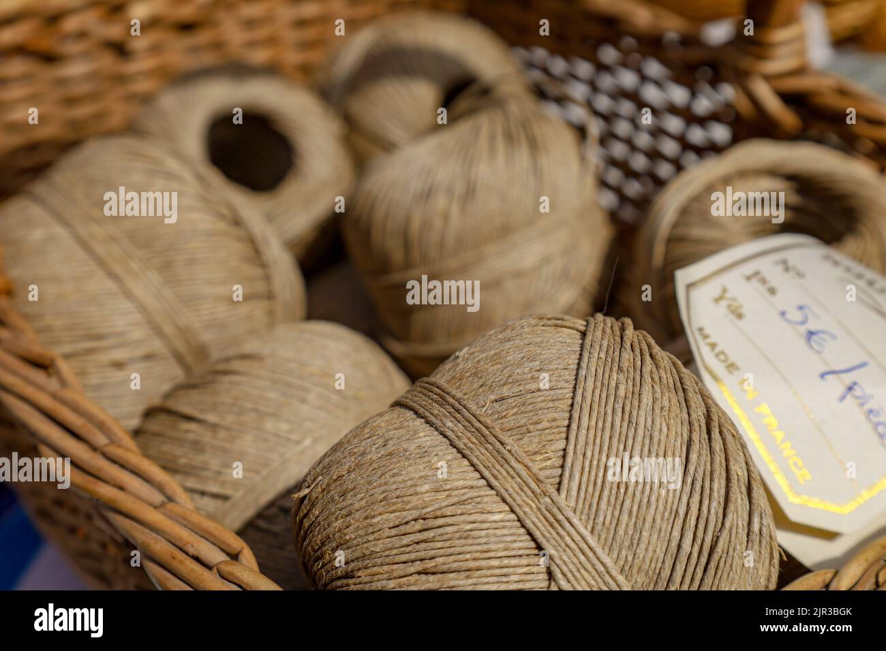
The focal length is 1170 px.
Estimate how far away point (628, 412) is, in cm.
21.2
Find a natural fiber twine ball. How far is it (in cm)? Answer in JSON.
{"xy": [541, 474], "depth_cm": 20.9}
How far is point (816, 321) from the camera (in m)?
0.239
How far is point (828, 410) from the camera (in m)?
0.228
